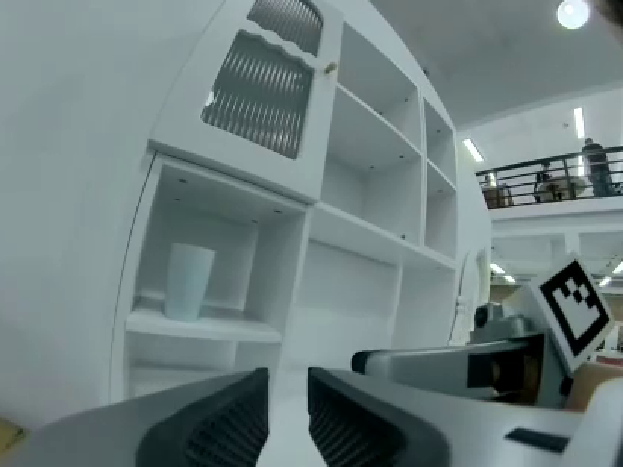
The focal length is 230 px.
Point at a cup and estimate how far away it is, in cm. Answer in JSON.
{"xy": [188, 282], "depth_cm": 33.5}
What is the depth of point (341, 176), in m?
0.78
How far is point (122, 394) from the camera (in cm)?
27.0
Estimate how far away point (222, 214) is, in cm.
53.6
